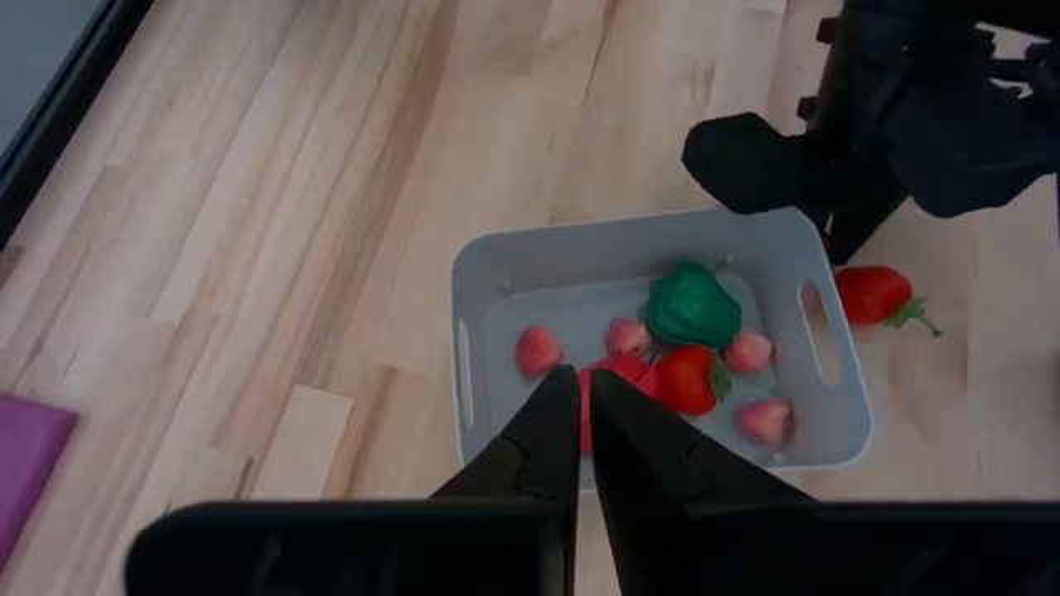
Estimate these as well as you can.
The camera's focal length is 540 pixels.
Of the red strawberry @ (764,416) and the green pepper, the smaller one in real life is the red strawberry.
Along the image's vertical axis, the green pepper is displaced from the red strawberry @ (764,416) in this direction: up.
